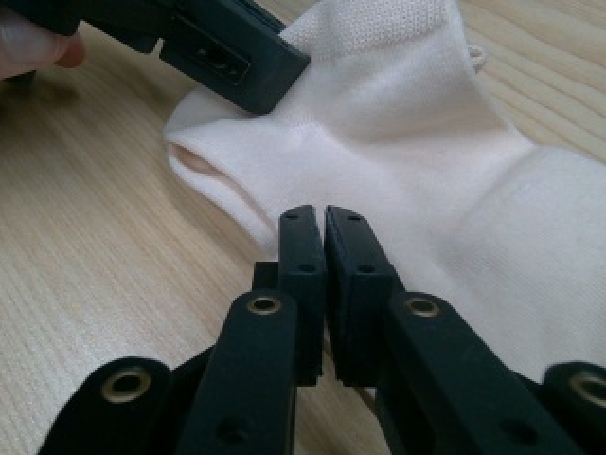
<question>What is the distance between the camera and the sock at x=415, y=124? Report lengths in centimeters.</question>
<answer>About 10.9 cm from the camera.</answer>
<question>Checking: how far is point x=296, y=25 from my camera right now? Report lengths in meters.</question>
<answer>Around 0.121 m.</answer>
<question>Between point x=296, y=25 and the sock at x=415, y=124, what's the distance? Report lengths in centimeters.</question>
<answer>Close to 4.7 cm.</answer>
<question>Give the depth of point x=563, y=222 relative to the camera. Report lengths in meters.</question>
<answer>Looks like 0.101 m.</answer>
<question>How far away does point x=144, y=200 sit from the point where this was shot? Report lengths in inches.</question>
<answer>Somewhere near 5.1 in.</answer>
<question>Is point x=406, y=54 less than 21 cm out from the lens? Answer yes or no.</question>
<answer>Yes</answer>
